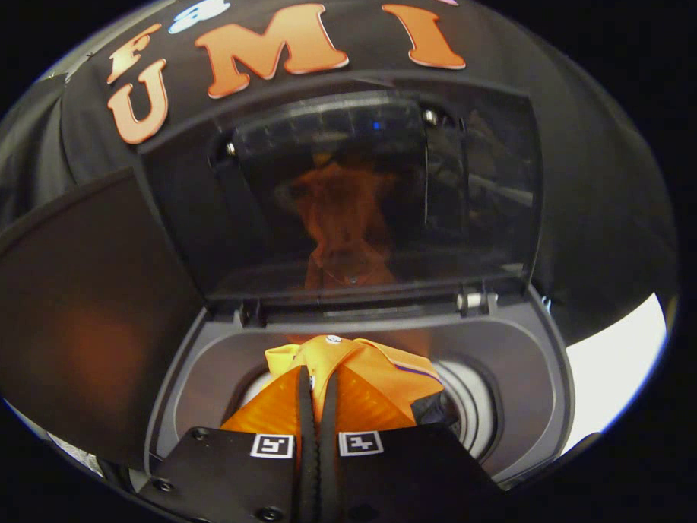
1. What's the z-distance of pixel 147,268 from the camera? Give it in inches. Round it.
8
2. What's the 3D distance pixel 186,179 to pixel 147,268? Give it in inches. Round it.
21
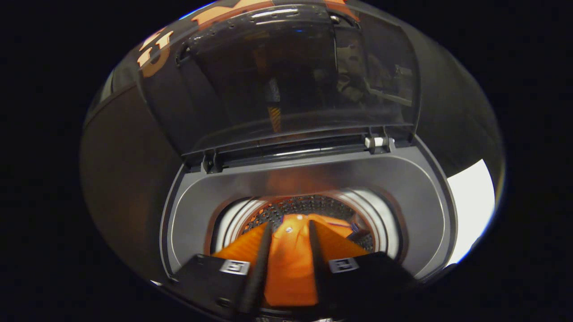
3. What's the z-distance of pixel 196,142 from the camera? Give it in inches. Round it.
8
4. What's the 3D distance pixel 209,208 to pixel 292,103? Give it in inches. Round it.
9
